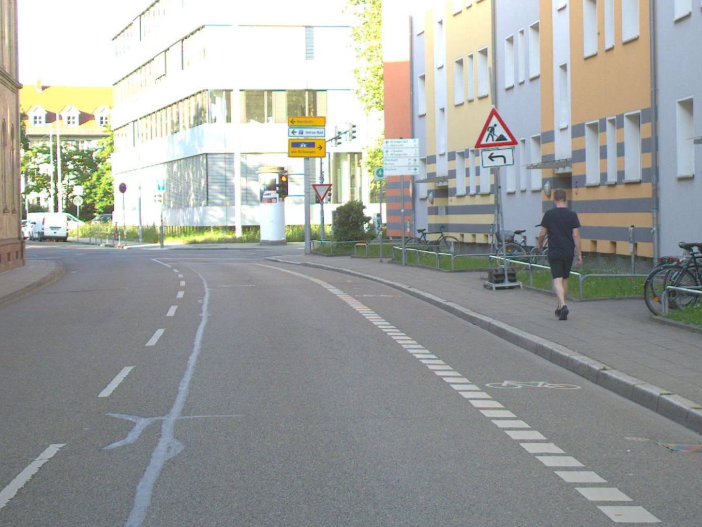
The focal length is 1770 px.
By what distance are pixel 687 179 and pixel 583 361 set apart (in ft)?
45.6

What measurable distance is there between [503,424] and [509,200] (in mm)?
35990

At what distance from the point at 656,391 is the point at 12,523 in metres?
7.34

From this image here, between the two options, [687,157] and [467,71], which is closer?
[687,157]

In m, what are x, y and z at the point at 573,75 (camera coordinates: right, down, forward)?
(5.23, -4.37, 41.47)

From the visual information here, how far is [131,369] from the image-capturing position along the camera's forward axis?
1821 cm

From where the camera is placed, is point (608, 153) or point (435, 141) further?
point (435, 141)

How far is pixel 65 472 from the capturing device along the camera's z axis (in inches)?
436

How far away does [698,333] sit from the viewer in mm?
20431

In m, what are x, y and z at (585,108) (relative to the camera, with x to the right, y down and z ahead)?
(5.32, -3.49, 40.04)

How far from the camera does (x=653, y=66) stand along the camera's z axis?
3409 cm

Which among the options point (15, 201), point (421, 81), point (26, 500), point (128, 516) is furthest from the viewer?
point (421, 81)

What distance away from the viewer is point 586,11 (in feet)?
131

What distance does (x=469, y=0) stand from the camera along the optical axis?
5440 centimetres

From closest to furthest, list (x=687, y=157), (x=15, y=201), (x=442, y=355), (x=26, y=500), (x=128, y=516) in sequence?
(x=128, y=516) < (x=26, y=500) < (x=442, y=355) < (x=687, y=157) < (x=15, y=201)

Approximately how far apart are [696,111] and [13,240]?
80.2 ft

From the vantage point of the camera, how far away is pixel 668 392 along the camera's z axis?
14.9 metres

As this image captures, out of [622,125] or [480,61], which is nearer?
[622,125]

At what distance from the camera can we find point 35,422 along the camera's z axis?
45.9 feet

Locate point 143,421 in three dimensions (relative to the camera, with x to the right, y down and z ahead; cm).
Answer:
(-160, 120, 1365)

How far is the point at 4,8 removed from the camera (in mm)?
49656

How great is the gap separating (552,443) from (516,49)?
121ft

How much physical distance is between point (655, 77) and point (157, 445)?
23.5 m
